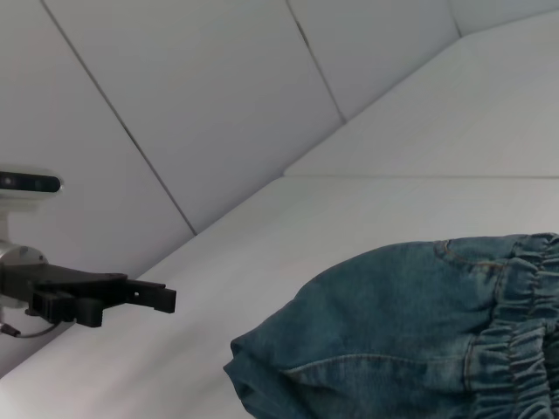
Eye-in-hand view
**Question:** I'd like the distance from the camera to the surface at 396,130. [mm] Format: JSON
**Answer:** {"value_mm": 890}

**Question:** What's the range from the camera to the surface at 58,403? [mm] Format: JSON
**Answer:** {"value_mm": 640}

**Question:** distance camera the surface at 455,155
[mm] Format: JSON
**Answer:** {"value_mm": 687}

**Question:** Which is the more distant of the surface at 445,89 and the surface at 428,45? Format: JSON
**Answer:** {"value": "surface at 428,45"}

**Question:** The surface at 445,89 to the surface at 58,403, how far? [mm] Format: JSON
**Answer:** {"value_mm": 779}

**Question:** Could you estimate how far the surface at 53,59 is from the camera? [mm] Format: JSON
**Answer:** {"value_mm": 795}

